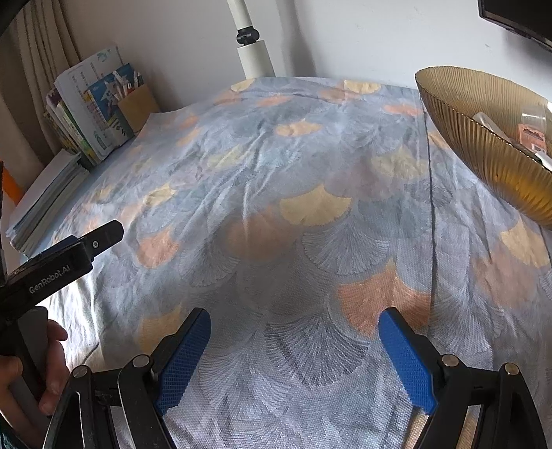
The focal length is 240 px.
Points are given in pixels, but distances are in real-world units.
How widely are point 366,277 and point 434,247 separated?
51 millimetres

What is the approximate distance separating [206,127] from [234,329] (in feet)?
1.02

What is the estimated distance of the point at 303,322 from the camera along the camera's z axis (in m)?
0.12

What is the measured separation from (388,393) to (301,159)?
20.6 centimetres

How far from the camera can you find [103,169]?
1.539 ft

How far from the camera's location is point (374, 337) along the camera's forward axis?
0.11 meters

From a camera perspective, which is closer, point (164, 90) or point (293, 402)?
point (293, 402)

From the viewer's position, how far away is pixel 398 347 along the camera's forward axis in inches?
3.01

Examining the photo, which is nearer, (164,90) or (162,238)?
(162,238)

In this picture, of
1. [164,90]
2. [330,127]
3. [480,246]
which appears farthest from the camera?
[164,90]

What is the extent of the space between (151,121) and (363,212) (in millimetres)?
568

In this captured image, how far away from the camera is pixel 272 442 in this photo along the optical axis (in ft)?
0.27

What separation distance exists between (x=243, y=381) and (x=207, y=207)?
6.08 inches

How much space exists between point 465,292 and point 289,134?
0.24 meters

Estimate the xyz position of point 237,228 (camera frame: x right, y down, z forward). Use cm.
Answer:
(-3.0, 0.3, 18.8)

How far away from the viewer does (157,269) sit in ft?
0.60

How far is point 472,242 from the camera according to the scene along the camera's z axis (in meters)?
0.12

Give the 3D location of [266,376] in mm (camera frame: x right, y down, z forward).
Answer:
(-6, 78, 107)

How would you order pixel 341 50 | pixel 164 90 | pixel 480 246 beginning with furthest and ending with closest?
pixel 164 90 > pixel 341 50 > pixel 480 246

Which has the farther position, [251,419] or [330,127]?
[330,127]

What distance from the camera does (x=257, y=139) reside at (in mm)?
286

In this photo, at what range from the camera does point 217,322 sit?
0.14 meters

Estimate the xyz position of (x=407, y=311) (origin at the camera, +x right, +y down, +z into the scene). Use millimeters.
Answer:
(70, 46, 109)
